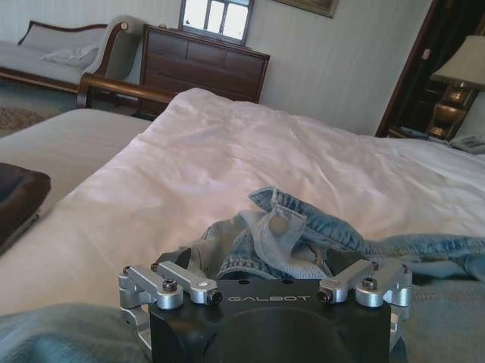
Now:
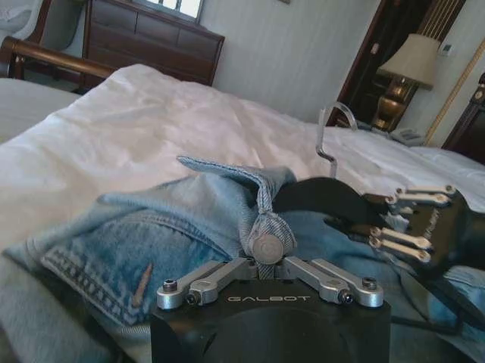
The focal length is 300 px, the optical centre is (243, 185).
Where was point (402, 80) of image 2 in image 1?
[461, 85]
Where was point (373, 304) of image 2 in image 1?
on the gripper
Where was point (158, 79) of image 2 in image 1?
[214, 101]
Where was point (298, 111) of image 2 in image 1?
[345, 123]
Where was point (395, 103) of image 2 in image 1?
[453, 110]
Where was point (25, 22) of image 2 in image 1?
[93, 58]
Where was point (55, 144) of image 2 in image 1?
[146, 165]
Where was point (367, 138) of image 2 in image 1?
[426, 148]
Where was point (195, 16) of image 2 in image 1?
[240, 38]
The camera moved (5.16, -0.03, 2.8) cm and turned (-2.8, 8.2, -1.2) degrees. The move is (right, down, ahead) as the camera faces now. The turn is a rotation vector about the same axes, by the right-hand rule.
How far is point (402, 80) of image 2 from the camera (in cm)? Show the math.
Match in image 1: (461, 85)
Lens distortion: small
With the camera's turn undone = (461, 85) rotated by (2.8, -8.2, 1.2) degrees = (406, 82)
Shift in x = 406 - 402 = 4 px, too small to triangulate
Depth by eye ≈ 231.9 cm
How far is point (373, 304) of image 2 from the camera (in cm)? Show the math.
Match in image 1: it moves with the camera, so can't triangulate
Depth by eye ≈ 13.0 cm
